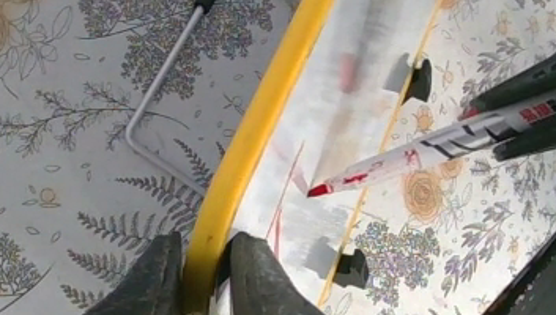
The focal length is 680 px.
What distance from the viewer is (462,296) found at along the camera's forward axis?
51.4 centimetres

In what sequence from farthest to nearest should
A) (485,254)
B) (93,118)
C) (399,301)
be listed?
(485,254) → (399,301) → (93,118)

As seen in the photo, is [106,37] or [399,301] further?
[399,301]

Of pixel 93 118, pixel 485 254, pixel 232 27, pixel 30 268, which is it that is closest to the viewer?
pixel 30 268

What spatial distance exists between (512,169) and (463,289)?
0.116 metres

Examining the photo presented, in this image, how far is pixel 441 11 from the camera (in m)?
0.541

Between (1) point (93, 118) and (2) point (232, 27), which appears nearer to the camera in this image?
(1) point (93, 118)

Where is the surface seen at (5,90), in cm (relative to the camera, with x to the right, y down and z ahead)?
(-13.7, -3.4, 32.9)

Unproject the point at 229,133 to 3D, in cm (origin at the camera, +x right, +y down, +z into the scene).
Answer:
(-3.0, -1.5, 40.7)

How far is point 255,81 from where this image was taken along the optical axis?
1.389 ft

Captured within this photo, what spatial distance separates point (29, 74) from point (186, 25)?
100 mm

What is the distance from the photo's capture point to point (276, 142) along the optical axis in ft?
0.469

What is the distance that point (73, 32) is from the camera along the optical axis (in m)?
0.355

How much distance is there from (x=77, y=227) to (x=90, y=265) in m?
0.021

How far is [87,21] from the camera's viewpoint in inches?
14.20

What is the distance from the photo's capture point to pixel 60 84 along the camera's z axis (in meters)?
0.347

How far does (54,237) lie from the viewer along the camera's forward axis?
33.4 cm

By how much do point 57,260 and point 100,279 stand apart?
25 millimetres

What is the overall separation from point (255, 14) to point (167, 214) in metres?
0.143

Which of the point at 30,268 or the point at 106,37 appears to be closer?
the point at 30,268

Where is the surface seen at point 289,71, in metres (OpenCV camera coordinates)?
(0.002, -0.018, 0.141)

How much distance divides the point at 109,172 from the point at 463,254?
0.289 m

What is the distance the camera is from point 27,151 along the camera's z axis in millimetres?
332
